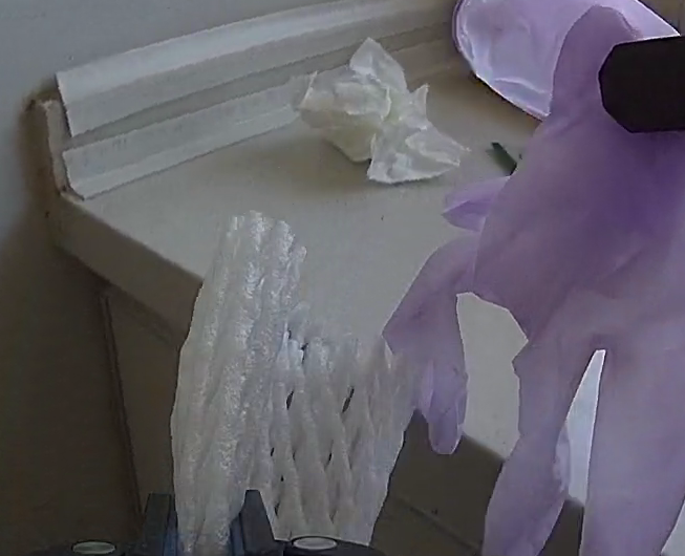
Query: depth of the spot at x=114, y=257
Roughly is fine. Answer in a sentence.
Result: The spot at x=114, y=257 sits about 35 centimetres away.
Query: Say which is nearer to the lens: the spot at x=105, y=219 or the spot at x=485, y=405. Tell me briefly.
Result: The spot at x=485, y=405, by the look of it.
Query: depth from camera for the spot at x=233, y=90
Roughly is fine. Tell me briefly.
Result: Roughly 45 centimetres from the viewpoint.
Query: Find the depth of the spot at x=307, y=516. Roughly is fine. Tell me briefly.
Result: About 14 centimetres.
Query: How far back from the lens is the spot at x=202, y=420? Roughly is fine. Answer in a sentence.
Result: It's 13 centimetres away.
Query: What's the depth to the spot at x=40, y=356? Roughly is fine. Tell me briefly.
Result: Somewhere near 41 centimetres.
Query: Find the distance between the spot at x=105, y=219 and the spot at x=485, y=405. Roughly is fine. Answer in a sentence.
Result: They're about 20 centimetres apart.
